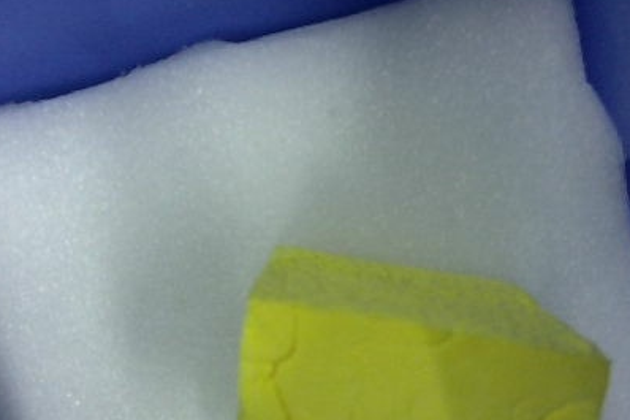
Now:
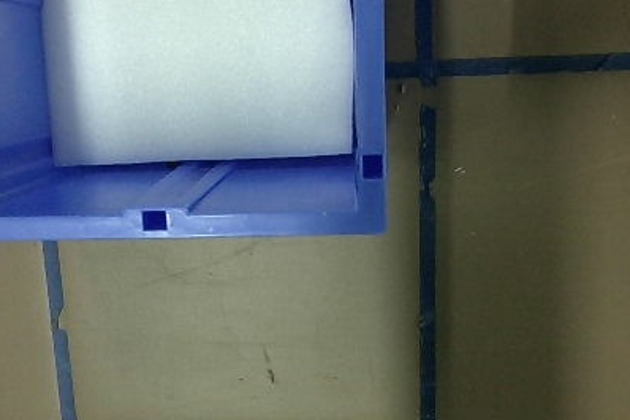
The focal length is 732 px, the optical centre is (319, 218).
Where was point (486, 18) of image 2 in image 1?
out of view
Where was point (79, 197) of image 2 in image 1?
out of view
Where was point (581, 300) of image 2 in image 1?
out of view
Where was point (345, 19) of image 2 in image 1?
out of view
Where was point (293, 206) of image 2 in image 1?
out of view
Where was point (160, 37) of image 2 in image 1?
out of view
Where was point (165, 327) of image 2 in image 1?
out of view
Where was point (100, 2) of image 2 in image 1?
out of view
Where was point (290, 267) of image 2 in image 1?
out of view
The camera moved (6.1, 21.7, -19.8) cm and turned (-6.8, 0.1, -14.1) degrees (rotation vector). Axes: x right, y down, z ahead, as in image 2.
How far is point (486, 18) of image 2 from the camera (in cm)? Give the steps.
In image 1: out of view, so can't triangulate
Depth ≈ 42.2 cm
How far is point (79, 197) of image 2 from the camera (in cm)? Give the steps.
In image 1: out of view, so can't triangulate
Depth ≈ 35.9 cm
